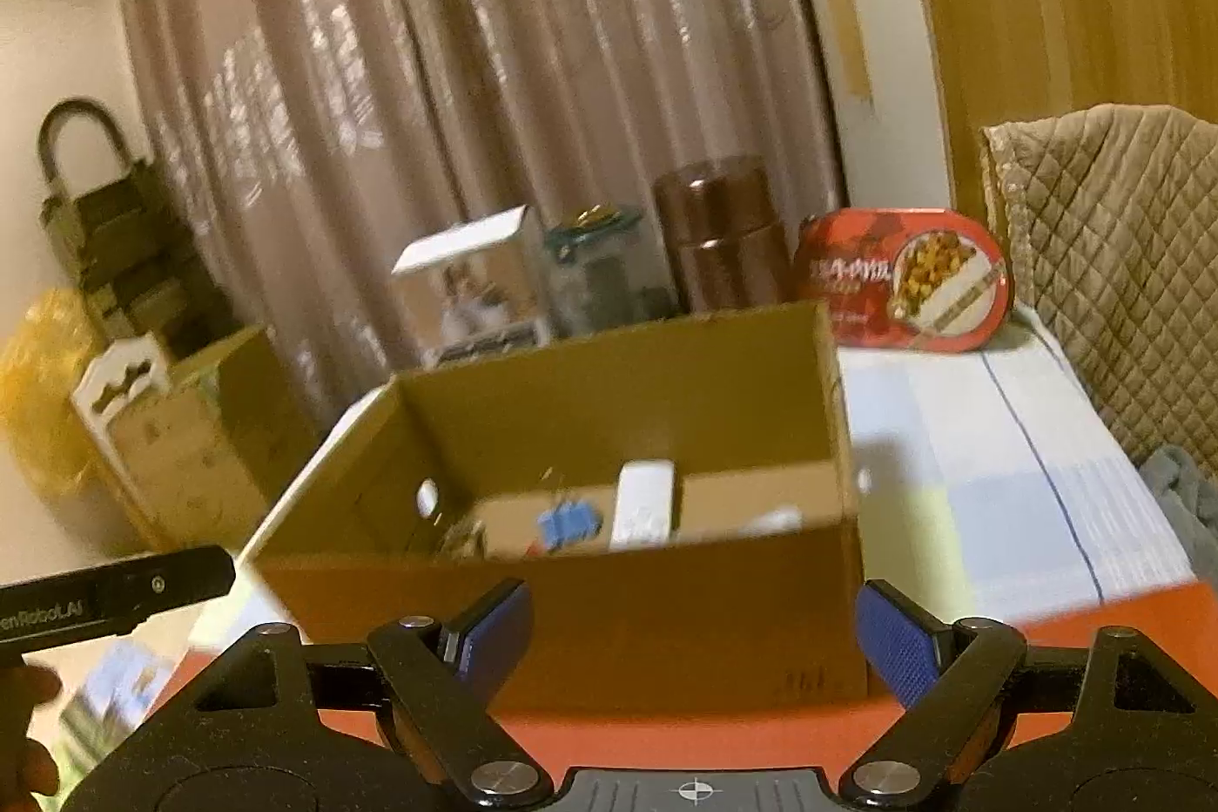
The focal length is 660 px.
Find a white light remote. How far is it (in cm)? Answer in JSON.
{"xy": [645, 482], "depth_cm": 47.5}
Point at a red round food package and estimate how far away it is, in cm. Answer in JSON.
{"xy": [902, 277], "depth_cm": 55.8}
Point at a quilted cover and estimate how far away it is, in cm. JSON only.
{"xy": [1143, 222], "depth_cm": 54.3}
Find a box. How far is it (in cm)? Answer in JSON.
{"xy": [718, 619], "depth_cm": 27.3}
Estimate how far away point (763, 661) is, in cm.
28.9
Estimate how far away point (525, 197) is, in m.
1.434
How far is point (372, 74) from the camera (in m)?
1.275
